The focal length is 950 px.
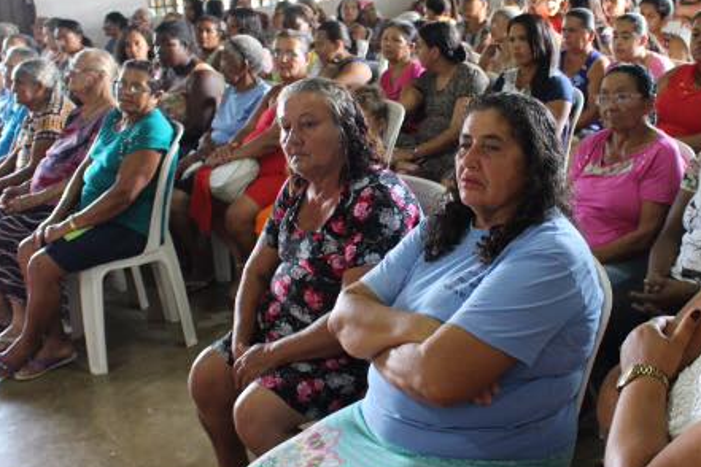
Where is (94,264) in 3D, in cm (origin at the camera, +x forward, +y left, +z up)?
(353, 93, -11)

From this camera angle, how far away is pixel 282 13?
6654 millimetres

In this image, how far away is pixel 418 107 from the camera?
4.34 meters

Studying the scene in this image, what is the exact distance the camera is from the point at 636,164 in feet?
9.11

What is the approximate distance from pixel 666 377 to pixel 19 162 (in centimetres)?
370

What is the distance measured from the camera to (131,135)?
3.47 meters

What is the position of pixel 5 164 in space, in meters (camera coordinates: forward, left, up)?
(4.58, 1.63, 0.33)

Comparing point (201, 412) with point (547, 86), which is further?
point (547, 86)

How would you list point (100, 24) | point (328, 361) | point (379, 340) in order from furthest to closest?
1. point (100, 24)
2. point (328, 361)
3. point (379, 340)

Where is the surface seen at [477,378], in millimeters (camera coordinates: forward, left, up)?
(1619, -216, -246)

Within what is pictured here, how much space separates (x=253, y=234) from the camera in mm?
4025

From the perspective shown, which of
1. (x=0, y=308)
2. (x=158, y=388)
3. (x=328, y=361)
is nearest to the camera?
(x=328, y=361)

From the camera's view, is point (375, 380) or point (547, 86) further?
point (547, 86)

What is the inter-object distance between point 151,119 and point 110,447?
1.17 metres

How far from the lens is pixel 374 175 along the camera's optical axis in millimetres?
2347

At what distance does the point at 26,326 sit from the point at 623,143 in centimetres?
223

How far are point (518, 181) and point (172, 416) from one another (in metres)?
1.80

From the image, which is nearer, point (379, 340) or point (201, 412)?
point (379, 340)

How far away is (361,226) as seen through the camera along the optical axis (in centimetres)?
227

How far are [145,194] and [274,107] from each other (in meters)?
0.91

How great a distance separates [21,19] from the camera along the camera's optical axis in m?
10.2

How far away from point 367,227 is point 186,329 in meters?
1.70

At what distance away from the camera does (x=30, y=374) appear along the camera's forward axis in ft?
11.7
